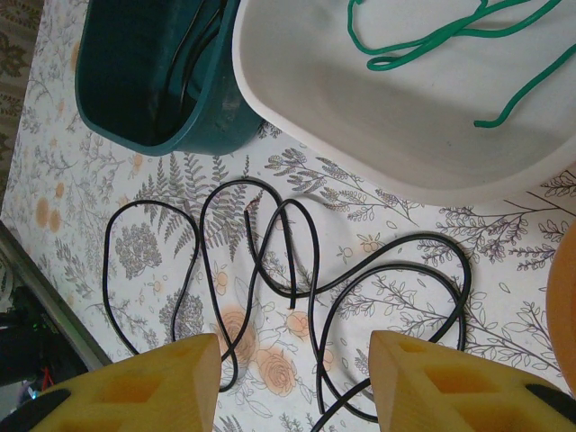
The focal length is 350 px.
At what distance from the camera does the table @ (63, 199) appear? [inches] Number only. 16.5
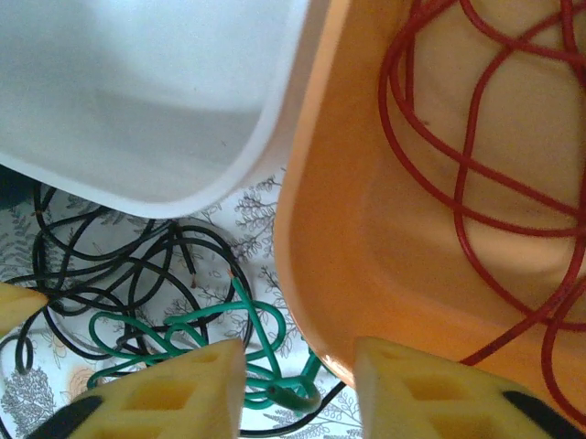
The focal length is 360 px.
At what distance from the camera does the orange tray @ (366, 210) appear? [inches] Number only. 6.3
